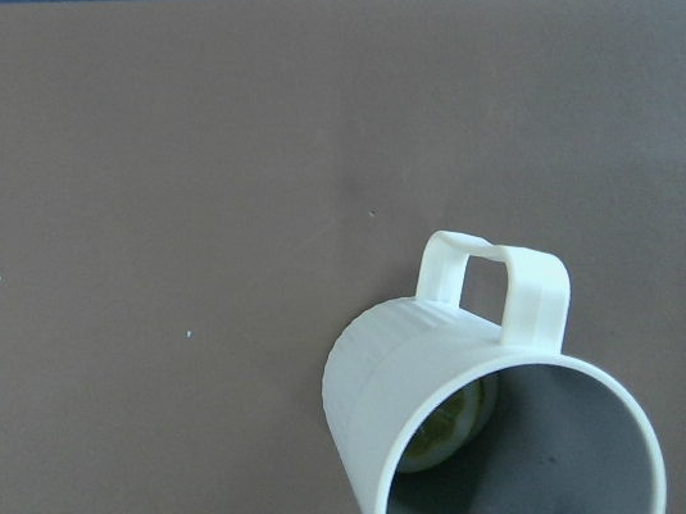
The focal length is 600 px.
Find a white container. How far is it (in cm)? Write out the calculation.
Pixel: (567, 442)
Edges: (325, 373), (605, 373)
Size in the image = 605 - 325 = 280 px
Real size: about 10.1 cm
Depth = focal length * real size / size in the image = 600 * 10.1 / 280 = 21.6 cm
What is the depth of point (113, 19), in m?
0.236
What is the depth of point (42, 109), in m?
0.234
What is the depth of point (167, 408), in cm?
24.3
